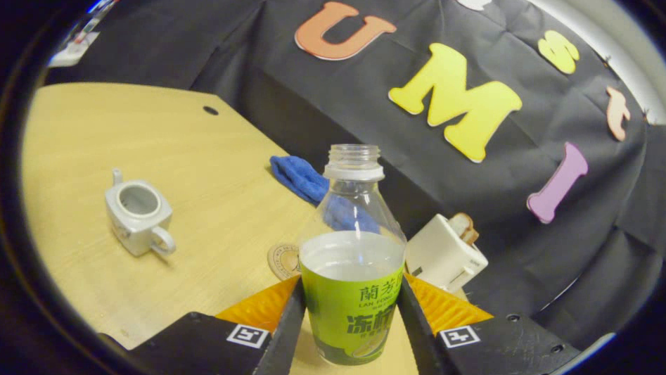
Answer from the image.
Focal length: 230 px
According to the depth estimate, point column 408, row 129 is 622 mm from the camera.
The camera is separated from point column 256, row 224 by 350 mm.
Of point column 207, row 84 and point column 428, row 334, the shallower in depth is point column 428, row 334.
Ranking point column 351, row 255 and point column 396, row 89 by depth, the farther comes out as point column 396, row 89.
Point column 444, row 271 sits 411 mm from the camera.
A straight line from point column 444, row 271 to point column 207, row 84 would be 1167 mm long.
